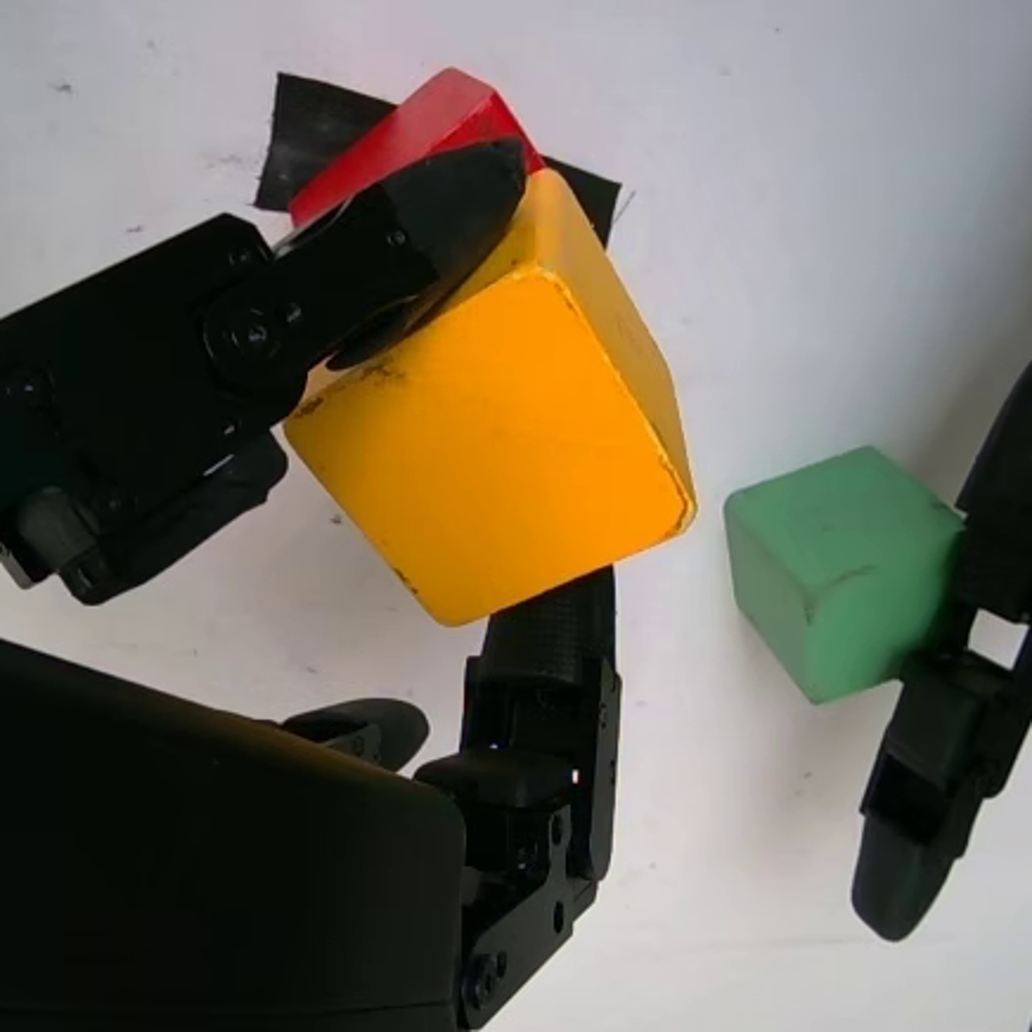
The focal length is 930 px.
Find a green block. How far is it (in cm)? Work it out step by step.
Pixel: (839, 569)
Edge pixels: (815, 465), (891, 677)
Apparent size = √((891 - 815)² + (677 - 465)²) = 225 px
Real size ≈ 6.4 cm
Distance = focal length × real size / apparent size = 930 × 6.4 / 225 = 26.5 cm
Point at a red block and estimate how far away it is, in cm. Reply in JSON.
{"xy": [403, 138], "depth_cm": 18.8}
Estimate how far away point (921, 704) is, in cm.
23.6
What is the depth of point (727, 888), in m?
0.396
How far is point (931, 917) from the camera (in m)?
0.425
